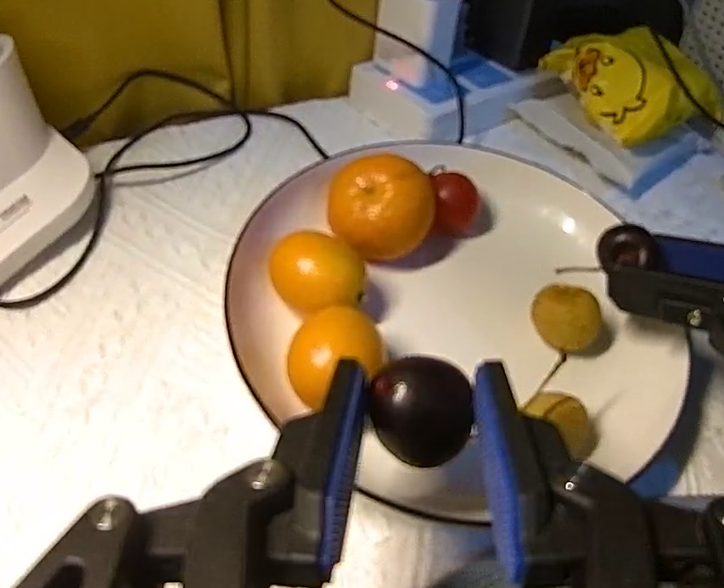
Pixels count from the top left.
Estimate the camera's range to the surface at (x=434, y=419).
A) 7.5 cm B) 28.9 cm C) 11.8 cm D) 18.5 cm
C
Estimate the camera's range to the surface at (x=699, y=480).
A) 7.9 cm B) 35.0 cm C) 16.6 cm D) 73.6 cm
C
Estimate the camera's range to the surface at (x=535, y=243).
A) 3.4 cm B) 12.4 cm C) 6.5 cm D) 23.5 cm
D
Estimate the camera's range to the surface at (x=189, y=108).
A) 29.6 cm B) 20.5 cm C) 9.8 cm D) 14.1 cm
A
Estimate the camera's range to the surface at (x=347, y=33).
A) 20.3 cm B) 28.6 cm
B
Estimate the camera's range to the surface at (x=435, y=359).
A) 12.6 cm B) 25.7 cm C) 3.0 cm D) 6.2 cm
A
